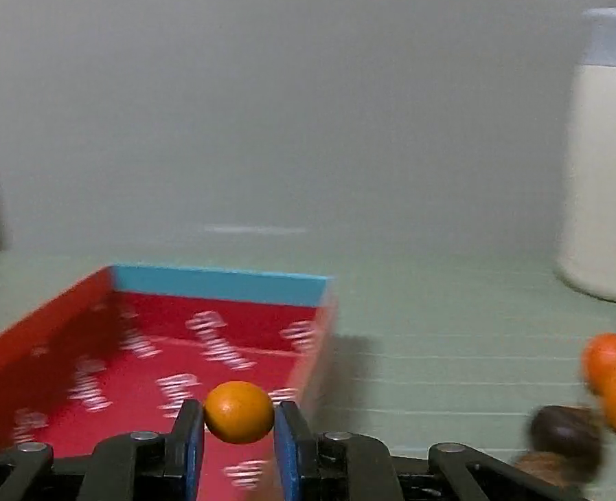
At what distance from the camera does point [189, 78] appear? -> 57.9 cm
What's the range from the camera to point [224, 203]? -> 61.5 cm
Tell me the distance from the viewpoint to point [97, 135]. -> 61.5 cm
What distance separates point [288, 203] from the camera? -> 60.2 cm
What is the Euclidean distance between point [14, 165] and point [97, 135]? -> 15.4 cm
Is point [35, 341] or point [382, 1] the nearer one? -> point [35, 341]
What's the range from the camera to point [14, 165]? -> 64.6 cm
